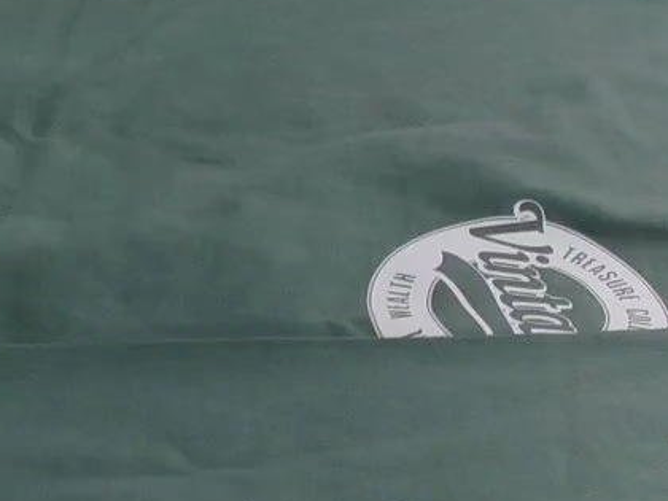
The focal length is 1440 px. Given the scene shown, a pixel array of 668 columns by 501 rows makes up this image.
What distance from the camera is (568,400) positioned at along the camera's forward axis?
33.7 centimetres

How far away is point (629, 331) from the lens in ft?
1.174

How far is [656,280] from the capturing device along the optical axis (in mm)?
378

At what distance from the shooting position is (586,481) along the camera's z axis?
314 mm

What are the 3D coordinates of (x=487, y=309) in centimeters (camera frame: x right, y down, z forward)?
(3.9, 1.5, 36.4)

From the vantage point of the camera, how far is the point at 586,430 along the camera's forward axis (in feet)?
1.077

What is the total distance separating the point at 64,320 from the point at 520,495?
0.121 meters

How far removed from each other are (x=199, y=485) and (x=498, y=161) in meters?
0.160

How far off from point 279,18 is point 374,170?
4.15 inches

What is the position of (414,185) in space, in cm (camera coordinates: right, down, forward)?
(2.3, -1.9, 41.3)

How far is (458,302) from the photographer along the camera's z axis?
367mm

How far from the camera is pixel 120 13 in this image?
0.497m

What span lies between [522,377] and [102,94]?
0.582ft

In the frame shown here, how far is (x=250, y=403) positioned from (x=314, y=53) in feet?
0.595

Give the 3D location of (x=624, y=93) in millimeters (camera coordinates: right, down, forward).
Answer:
(94, -51, 467)

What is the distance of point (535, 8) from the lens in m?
0.518

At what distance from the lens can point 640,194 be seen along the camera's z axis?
0.415m
